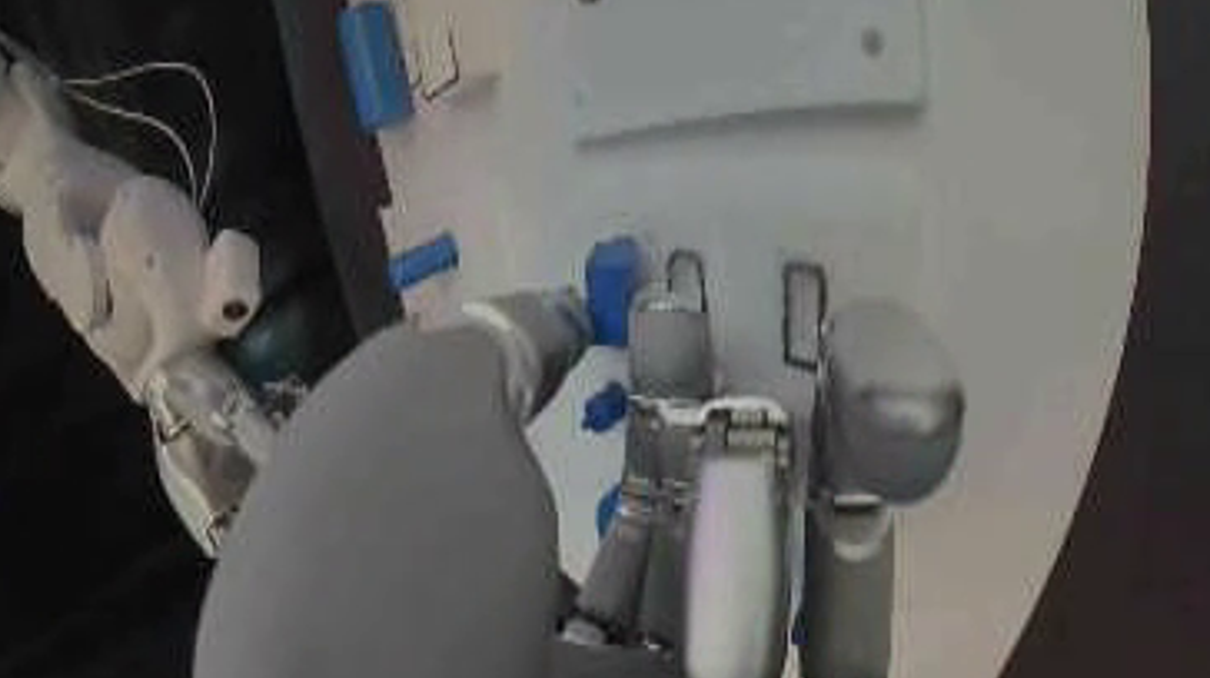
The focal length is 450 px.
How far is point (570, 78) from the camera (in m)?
0.142
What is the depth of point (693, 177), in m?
0.121
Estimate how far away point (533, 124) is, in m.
0.170
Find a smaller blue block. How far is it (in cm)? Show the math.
Position in the image: (367, 31)
Edges: (361, 4), (388, 124)
Size in pixels = √((388 − 361)² + (124 − 4)²) = 123 px
Actual size ≈ 6.2 cm
Distance = focal length × actual size ÷ size in pixels = 450 × 6.2 ÷ 123 = 22.7 cm
